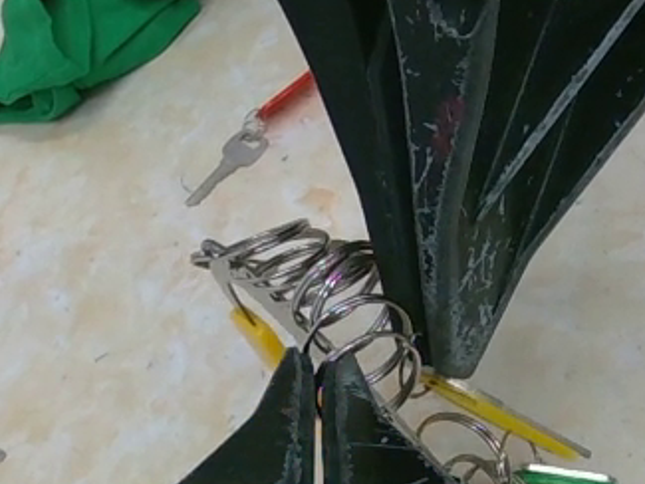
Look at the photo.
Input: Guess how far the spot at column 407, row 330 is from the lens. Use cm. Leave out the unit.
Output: 14.9
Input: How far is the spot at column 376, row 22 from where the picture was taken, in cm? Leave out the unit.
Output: 12.1
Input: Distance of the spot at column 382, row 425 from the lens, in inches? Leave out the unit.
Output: 4.3
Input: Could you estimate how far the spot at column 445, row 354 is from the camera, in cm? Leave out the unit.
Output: 14.8
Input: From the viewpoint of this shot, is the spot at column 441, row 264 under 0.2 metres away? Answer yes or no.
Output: yes
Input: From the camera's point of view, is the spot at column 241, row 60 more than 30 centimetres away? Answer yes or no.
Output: yes
